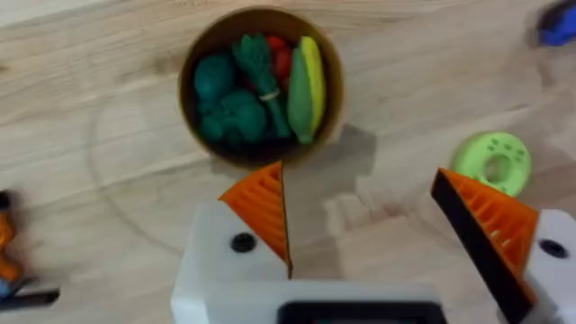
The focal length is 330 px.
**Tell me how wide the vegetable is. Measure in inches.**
1.3 inches

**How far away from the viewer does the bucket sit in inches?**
11.6 inches

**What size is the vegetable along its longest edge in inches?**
3.8 inches

